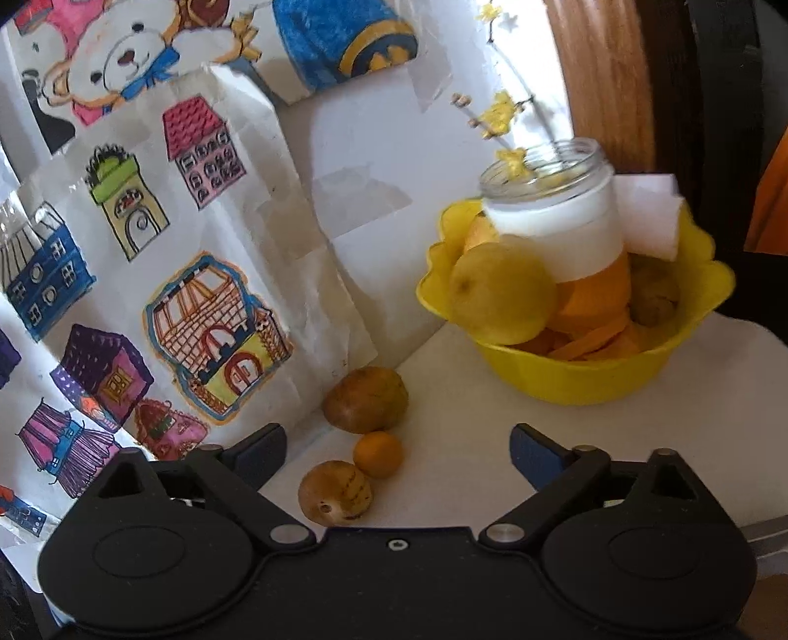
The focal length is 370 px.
Operator: Check whether the width of the brown fruit at column 368, row 400 is under 70mm. Reply YES or NO.
Robot: YES
Operator: Pick the nearer of the yellow bowl at column 707, row 281 and the brown fruit at column 368, row 400.
Robot: yellow bowl
Operator: Guess how far the orange at column 378, row 454 is from the lens. (in millimetres) Roughly is fine. Number only.
Robot: 248
Operator: how far between the brown fruit at column 368, row 400 and the orange at column 378, row 454
(in millimetres) Roughly is fine. Number only.
Robot: 39
